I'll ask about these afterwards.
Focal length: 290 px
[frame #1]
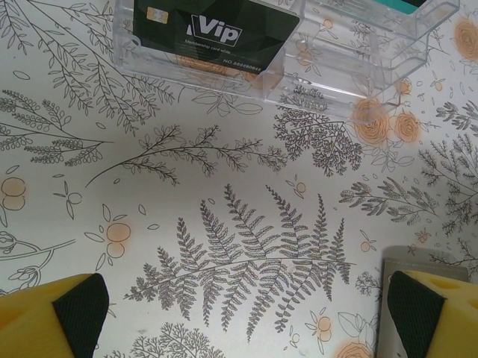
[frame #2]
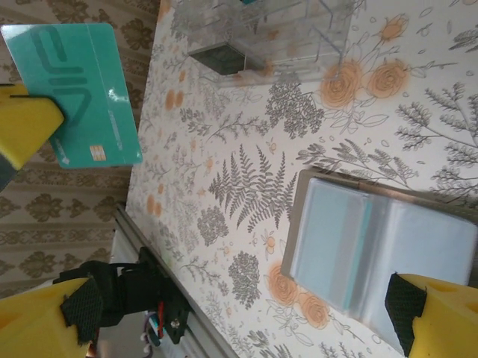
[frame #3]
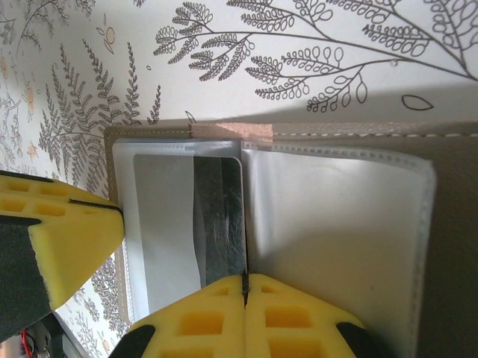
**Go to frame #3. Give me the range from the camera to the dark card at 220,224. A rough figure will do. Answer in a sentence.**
That's 10 centimetres.

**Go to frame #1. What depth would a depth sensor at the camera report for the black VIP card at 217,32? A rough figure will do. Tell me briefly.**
About 17 centimetres.

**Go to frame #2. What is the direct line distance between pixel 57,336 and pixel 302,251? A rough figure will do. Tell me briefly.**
Around 21 centimetres.

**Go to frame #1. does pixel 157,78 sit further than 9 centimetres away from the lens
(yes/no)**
Yes

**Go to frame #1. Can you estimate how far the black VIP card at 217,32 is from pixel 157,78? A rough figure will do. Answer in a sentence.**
They're about 5 centimetres apart.

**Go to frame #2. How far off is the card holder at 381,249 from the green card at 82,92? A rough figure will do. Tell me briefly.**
22 centimetres

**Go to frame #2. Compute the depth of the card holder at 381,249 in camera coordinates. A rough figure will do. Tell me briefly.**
Approximately 20 centimetres.

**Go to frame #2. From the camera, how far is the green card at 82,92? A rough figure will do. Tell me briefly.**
Somewhere near 16 centimetres.

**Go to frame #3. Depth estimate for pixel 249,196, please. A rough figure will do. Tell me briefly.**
9 centimetres from the camera.

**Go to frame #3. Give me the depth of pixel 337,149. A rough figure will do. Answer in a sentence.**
I'd say 8 centimetres.

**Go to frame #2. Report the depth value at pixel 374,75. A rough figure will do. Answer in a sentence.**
The depth is 23 centimetres.

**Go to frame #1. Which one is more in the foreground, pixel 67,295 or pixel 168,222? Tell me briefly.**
Pixel 67,295.

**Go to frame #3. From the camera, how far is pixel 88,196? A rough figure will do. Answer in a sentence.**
Its depth is about 13 centimetres.

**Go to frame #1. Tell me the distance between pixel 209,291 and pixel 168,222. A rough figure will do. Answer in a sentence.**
I'd say 5 centimetres.

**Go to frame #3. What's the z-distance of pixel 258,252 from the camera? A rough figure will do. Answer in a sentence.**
It's roughly 10 centimetres from the lens.

